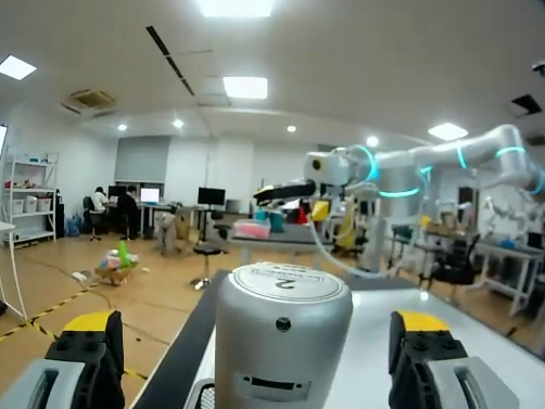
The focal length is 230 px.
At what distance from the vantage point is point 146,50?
1.882 metres

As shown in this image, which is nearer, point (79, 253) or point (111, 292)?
point (111, 292)

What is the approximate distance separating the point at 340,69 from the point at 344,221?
3202 millimetres

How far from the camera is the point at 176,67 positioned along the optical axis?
2.373 metres

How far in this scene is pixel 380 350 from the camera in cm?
29.7

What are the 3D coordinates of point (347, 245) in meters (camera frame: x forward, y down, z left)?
(4.413, 0.816, -1.525)

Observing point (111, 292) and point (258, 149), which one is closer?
point (111, 292)

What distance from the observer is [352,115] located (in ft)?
11.957

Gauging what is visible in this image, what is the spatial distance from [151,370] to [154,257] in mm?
2519

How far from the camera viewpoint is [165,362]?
0.236m

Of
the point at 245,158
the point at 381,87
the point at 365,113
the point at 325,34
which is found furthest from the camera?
the point at 245,158

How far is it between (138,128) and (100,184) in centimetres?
178.8

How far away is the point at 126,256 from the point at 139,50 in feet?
7.750

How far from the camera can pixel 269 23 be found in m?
1.666

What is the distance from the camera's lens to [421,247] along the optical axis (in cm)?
179.9

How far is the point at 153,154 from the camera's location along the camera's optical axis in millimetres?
4877

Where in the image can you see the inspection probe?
[281,359]

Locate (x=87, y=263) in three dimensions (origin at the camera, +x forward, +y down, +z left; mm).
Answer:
(2319, 776, 2521)
